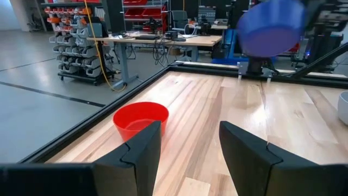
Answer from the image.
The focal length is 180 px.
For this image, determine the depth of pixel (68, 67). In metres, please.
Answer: Around 3.47 metres.
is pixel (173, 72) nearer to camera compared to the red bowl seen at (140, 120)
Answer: No.
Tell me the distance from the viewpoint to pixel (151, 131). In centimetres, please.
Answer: Around 9 centimetres.
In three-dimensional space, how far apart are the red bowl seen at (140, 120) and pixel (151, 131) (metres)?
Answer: Around 0.35 metres.
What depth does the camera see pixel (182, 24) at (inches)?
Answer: Around 140 inches.
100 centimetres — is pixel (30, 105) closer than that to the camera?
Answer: No.
